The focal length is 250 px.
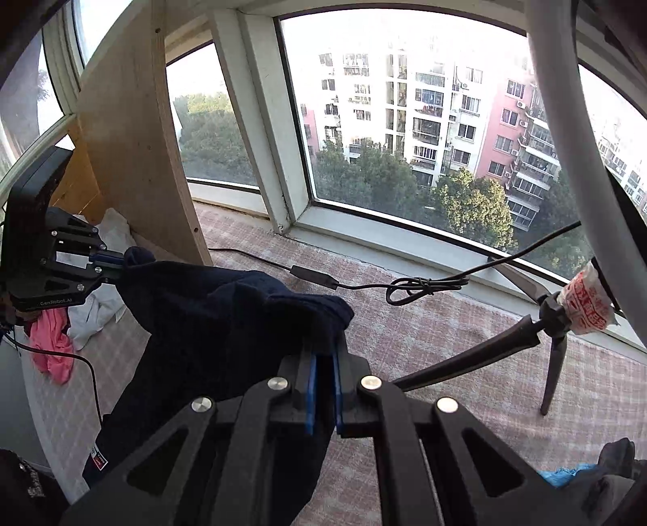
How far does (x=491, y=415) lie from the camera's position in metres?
0.203

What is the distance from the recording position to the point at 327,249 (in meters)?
0.381

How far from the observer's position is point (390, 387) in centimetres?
7.5

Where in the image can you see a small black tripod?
(554, 324)

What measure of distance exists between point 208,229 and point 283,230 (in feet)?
0.532

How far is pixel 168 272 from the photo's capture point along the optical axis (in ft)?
0.529

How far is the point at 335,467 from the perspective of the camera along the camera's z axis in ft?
0.659

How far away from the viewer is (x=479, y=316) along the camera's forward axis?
0.919 ft

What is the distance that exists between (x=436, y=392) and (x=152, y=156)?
0.484m

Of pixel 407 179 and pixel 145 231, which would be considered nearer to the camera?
pixel 407 179

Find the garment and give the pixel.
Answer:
[227, 324]

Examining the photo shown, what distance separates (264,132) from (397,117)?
0.175 meters

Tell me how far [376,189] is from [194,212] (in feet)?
0.891

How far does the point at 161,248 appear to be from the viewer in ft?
1.451

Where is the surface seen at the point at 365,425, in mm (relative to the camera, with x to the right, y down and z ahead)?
(13, 47, 65)

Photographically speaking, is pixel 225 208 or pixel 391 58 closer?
pixel 391 58

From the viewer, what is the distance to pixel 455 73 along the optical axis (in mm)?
171

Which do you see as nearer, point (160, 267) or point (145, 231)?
point (160, 267)

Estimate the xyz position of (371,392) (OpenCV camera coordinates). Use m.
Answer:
(0.015, 0.040, 0.073)
